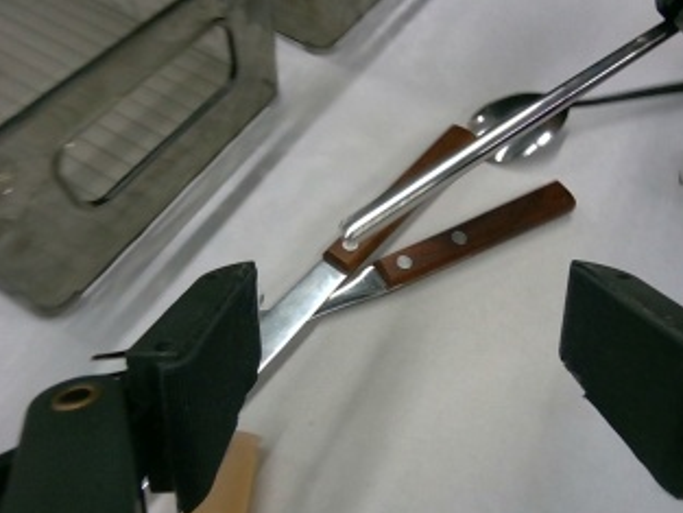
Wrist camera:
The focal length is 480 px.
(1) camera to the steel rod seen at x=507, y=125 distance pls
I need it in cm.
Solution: About 15.5 cm from the camera.
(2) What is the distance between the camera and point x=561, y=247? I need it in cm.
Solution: Depth: 20.6 cm.
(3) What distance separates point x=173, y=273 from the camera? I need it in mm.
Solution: Maybe 194 mm.
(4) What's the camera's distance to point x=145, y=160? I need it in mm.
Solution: Roughly 180 mm.
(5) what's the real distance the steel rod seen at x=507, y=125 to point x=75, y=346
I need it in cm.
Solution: About 17.1 cm apart.
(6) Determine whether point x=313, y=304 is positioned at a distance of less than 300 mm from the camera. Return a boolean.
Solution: True
